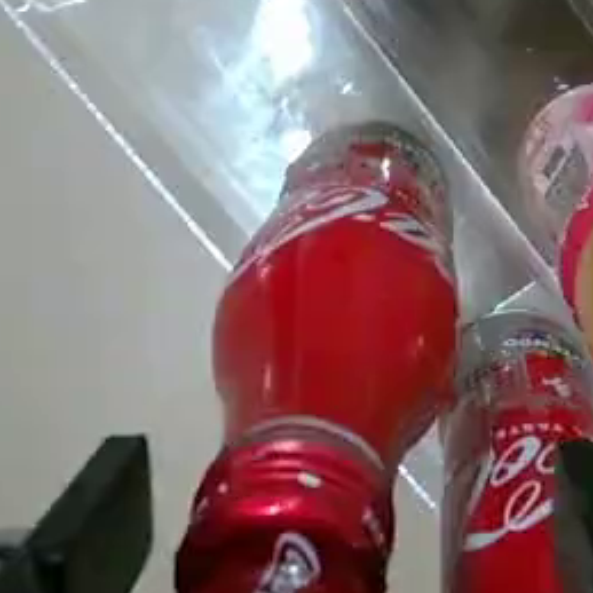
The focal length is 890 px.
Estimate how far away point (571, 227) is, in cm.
23.9
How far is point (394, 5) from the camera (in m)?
0.422
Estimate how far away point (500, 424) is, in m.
0.232
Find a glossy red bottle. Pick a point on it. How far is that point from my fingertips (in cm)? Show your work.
Where the fingertips would meet: at (355, 468), depth: about 15.6 cm
Glossy red bottle: at (340, 310), depth: about 15.8 cm
Forward = object depth - fingertip depth = 15.8 - 15.6 = 0.2 cm
Right of the fingertips: about -0.3 cm
Down from the fingertips: about -2.7 cm
Total distance = sqrt(forward^2 + right^2 + down^2) = sqrt(0.2^2 + (-0.3)^2 + (-2.7)^2) = 2.7 cm
